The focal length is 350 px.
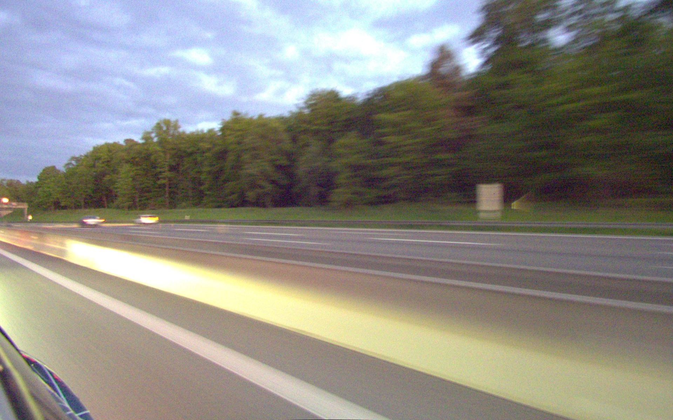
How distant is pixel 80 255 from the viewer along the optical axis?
1080 centimetres

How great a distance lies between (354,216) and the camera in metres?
39.5

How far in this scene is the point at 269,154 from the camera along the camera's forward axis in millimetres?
52733

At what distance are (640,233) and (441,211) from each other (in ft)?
50.5

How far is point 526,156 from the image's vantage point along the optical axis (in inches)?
1210

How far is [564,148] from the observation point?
27153 mm

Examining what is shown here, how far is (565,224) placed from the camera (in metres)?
21.6

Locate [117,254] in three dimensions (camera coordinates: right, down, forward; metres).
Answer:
(-5.39, 1.11, 8.82)

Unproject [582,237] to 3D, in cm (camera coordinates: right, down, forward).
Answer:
(1274, 141, 1774)

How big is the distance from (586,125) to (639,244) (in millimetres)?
17407

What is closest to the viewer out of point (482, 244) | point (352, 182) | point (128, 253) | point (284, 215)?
point (128, 253)

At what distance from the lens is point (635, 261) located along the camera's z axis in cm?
953

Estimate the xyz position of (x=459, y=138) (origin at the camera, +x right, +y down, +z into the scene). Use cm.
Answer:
(1403, -758, 3842)

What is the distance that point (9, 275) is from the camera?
903cm

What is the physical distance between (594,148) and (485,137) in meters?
8.91

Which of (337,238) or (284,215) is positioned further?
(284,215)

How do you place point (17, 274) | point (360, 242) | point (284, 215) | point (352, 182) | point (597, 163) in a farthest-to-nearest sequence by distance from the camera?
point (284, 215) > point (352, 182) > point (597, 163) > point (360, 242) > point (17, 274)

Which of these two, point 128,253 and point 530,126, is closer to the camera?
point 128,253

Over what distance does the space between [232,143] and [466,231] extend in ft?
160

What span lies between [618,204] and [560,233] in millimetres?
8734

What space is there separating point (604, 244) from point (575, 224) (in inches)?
319

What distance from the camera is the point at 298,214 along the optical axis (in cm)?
4620

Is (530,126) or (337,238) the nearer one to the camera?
(337,238)
